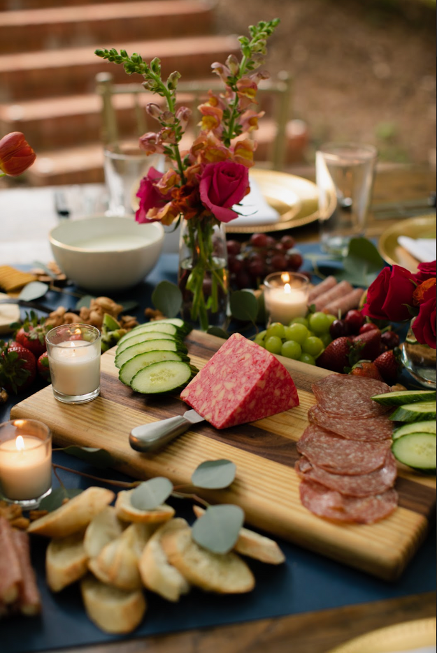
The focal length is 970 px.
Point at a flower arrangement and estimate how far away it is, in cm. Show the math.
Pixel: (202, 162)
Edges: (192, 319), (251, 27)
Size in pixels = √((251 − 192)² + (319 − 27)²) = 298 px
Real size ≈ 30.8 cm
Distance from the camera = focal length × real size ÷ size in pixels = 970 × 30.8 ÷ 298 = 100.3 cm
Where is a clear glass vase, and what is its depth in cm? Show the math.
Pixel: (202, 271)
Edges: (201, 214), (206, 330)
Size in pixels = √((206 − 201)² + (330 − 214)²) = 116 px
Real size ≈ 13.0 cm
Distance from the camera = focal length × real size ÷ size in pixels = 970 × 13.0 ÷ 116 = 108.7 cm
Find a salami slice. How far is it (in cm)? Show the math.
Pixel: (353, 481)
Edges: (297, 472), (394, 480)
Size in pixels = √((394 − 297)² + (480 − 472)²) = 97 px
Real size ≈ 8.6 cm
Distance from the camera = focal length × real size ÷ size in pixels = 970 × 8.6 ÷ 97 = 86.0 cm
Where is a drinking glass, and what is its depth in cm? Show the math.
Pixel: (343, 192)
Edges: (336, 254), (348, 143)
Size in pixels = √((348 − 336)² + (254 − 143)²) = 112 px
Real size ≈ 14.9 cm
Distance from the camera = focal length × real size ÷ size in pixels = 970 × 14.9 ÷ 112 = 129.0 cm
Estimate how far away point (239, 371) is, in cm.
93.9
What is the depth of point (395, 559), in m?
0.796
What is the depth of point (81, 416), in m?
0.944
